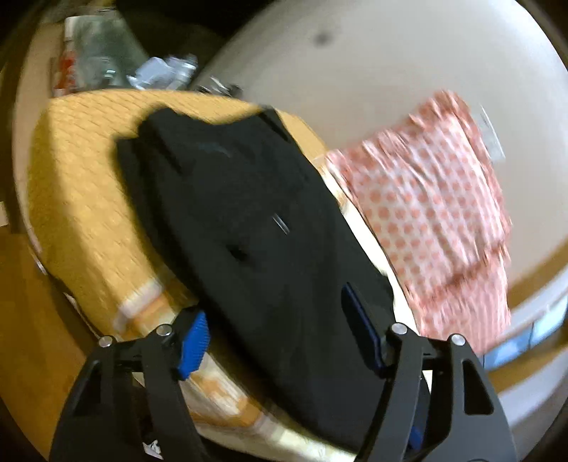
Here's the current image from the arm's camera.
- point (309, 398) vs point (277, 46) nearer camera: point (309, 398)
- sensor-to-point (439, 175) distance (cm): 41.6
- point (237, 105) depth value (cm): 26.0
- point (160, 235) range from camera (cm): 9.9
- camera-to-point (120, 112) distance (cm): 11.0
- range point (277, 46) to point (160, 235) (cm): 71.4
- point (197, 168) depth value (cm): 11.5
